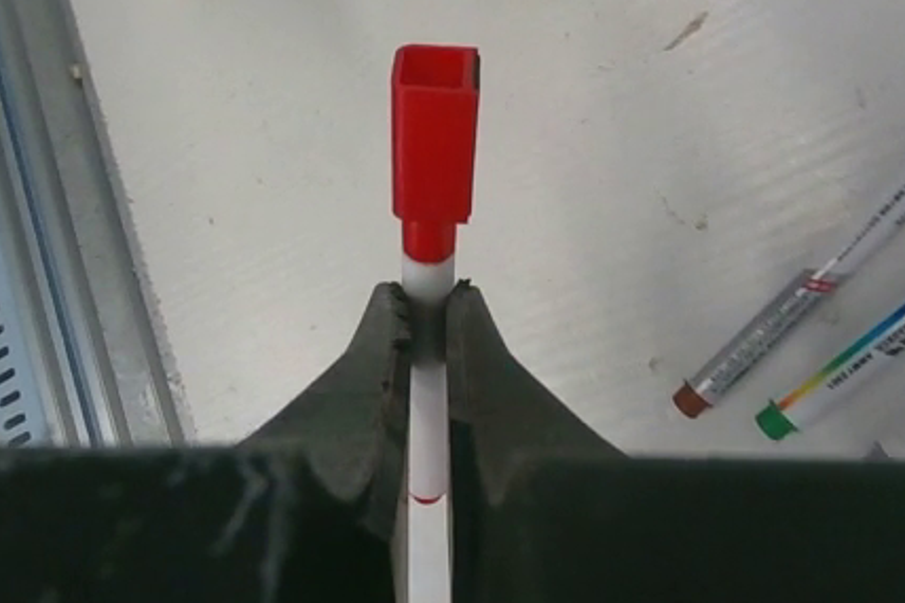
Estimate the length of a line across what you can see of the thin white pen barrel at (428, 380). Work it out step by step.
Physical size ~ 4.0 cm
Endpoints: (428, 265), (428, 502)
Size in the image = 502 - 265 = 237 px
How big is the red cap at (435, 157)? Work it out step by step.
Physical size ~ 3.3 cm
Endpoints: (435, 47), (435, 261)
Size in the image = 261 - 47 = 214 px
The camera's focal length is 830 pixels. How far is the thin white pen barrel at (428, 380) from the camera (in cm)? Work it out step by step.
Distance = focal length * physical size / size in the image = 830 * 4.0 / 237 = 14.0 cm
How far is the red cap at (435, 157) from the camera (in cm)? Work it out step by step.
Distance = focal length * physical size / size in the image = 830 * 3.3 / 214 = 12.8 cm
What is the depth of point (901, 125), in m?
0.21
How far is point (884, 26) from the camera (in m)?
0.22
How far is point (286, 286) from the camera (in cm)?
30.8
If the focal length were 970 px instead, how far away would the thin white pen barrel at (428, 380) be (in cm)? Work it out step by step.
Distance = focal length * physical size / size in the image = 970 * 4.0 / 237 = 16.4 cm
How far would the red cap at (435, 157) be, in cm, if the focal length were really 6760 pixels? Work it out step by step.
Distance = focal length * physical size / size in the image = 6760 * 3.3 / 214 = 104.2 cm
